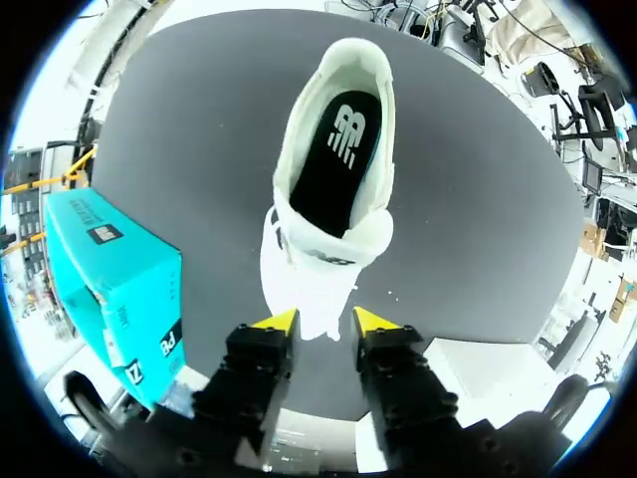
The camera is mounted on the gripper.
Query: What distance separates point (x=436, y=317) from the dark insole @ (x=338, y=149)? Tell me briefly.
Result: Best guess: 10.3 inches.
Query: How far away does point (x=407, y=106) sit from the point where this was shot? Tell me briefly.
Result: About 7.9 inches.
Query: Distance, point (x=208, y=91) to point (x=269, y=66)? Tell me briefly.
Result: Best guess: 3.6 inches.
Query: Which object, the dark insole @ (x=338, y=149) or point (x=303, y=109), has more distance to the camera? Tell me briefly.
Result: That's the dark insole @ (x=338, y=149).
